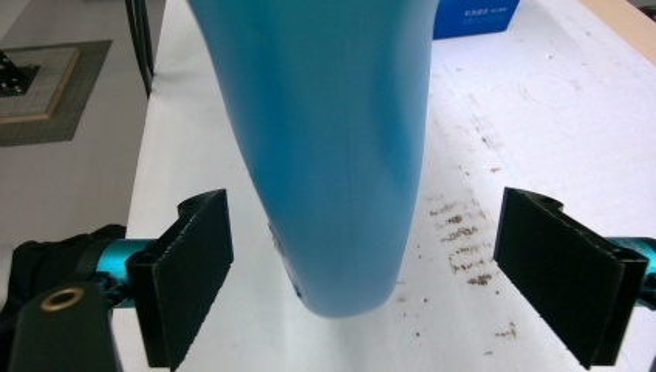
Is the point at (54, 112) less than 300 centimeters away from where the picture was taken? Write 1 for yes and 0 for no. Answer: 1
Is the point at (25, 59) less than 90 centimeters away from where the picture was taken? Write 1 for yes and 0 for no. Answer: 0
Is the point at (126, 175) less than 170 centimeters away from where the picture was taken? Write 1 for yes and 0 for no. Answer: 1
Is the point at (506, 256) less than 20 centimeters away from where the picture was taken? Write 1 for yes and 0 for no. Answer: 1
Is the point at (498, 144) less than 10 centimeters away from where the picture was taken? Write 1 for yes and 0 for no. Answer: 0
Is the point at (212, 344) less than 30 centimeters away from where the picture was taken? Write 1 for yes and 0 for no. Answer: 1
